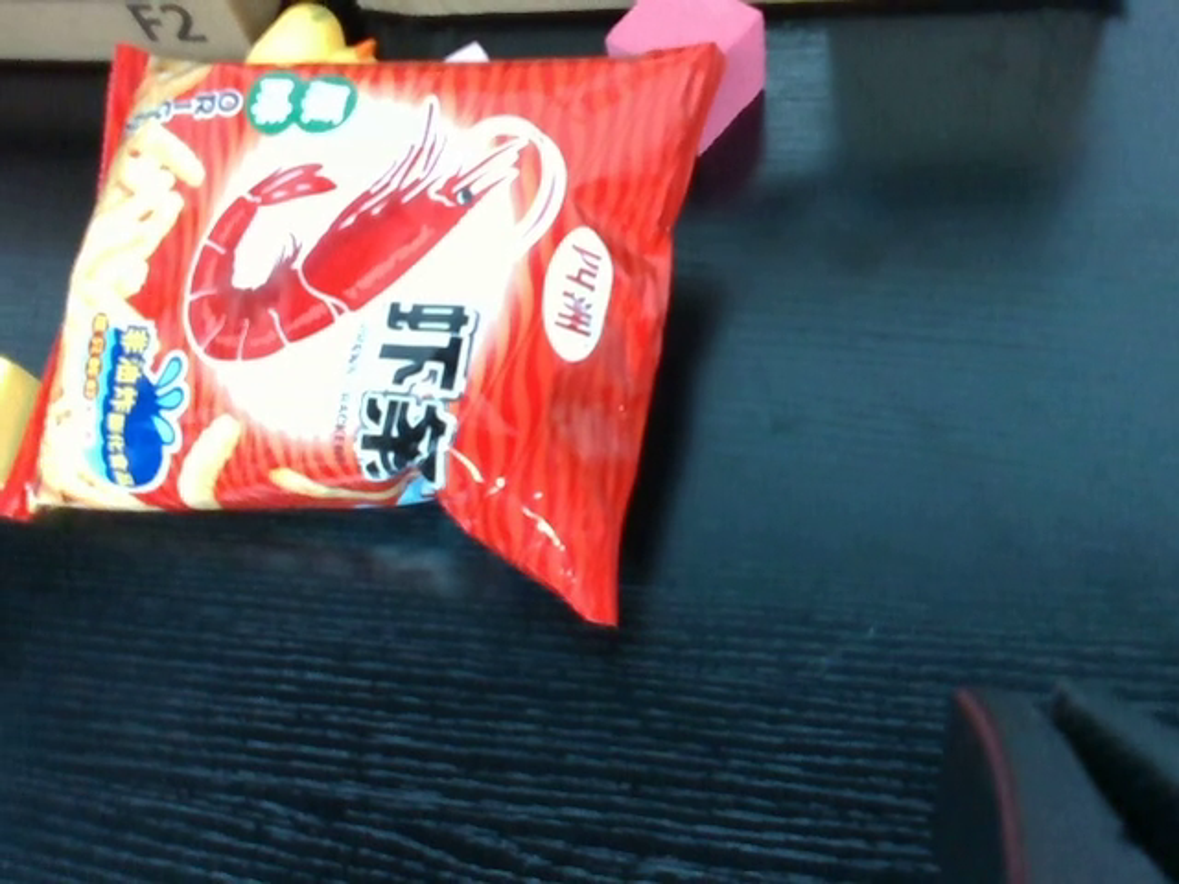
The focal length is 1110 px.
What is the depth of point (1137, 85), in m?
0.362
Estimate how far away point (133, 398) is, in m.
0.323
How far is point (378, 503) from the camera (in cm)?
31.7
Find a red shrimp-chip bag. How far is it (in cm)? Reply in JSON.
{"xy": [369, 312], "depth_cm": 29.5}
